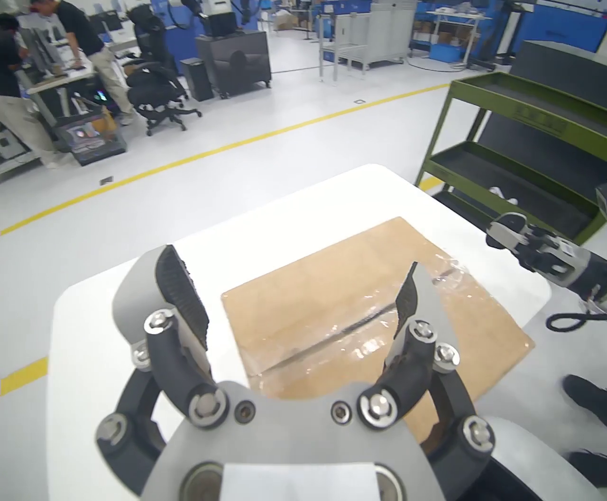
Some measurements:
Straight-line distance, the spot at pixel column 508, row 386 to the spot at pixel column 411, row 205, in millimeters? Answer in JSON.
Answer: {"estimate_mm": 923}
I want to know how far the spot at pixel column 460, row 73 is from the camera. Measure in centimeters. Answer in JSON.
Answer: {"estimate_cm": 350.0}
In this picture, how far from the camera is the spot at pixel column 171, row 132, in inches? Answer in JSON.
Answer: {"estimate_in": 94.6}
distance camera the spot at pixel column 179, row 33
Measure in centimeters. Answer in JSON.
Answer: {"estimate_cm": 288.6}
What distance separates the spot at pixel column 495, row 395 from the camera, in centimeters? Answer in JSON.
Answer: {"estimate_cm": 85.4}
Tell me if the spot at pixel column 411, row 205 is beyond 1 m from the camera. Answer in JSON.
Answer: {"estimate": false}
